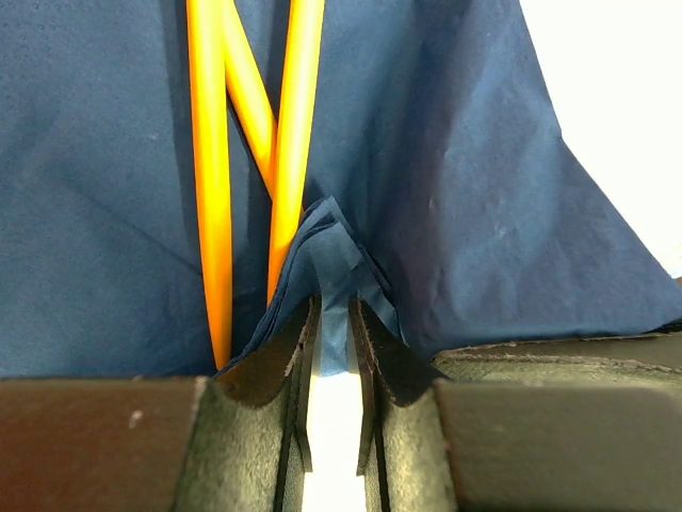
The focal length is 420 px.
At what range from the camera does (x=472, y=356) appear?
101mm

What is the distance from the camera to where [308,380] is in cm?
9.4

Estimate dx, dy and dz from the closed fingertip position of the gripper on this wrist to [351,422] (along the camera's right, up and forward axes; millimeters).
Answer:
(8, -60, 48)

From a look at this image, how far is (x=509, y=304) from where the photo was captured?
0.334ft

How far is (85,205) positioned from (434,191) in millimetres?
84

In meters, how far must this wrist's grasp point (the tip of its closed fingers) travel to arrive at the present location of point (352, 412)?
0.068

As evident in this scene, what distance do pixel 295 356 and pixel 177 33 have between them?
7.3 cm

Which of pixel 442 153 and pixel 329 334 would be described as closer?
pixel 442 153

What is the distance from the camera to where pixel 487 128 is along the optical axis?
112 mm

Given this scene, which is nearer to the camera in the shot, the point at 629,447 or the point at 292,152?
the point at 629,447

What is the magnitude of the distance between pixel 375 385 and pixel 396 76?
86 mm

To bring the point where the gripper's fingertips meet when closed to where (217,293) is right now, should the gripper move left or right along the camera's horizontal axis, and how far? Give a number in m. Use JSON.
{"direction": "left", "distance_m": 0.030}

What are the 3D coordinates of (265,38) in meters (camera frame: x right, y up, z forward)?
(-0.018, 0.051, 0.096)

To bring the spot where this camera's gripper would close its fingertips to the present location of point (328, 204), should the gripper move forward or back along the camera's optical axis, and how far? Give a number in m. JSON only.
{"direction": "back", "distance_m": 0.026}

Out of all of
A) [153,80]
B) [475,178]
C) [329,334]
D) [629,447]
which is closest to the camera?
[629,447]

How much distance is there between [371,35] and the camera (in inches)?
4.35

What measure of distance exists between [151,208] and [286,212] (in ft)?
0.107

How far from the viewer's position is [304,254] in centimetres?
12.4

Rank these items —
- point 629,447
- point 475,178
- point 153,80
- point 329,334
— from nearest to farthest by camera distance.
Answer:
1. point 629,447
2. point 153,80
3. point 475,178
4. point 329,334

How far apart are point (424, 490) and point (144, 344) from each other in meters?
0.095

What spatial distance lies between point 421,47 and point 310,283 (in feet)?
0.248

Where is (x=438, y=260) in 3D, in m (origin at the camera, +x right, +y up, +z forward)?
(0.025, -0.001, 0.109)

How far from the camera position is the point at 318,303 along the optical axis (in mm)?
137

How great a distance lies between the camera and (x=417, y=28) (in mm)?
113

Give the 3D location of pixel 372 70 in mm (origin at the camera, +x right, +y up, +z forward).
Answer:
(8, 52, 116)

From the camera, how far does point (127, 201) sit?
3.79 inches

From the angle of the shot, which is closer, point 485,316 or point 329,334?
point 485,316
